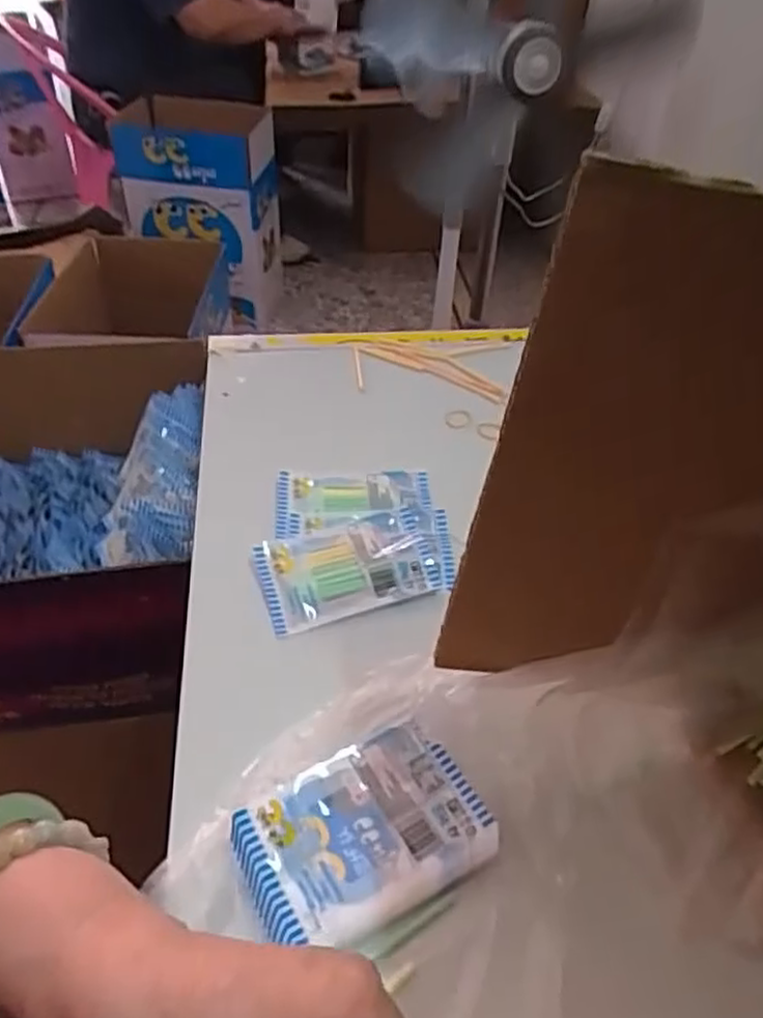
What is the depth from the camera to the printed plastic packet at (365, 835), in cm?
34.4
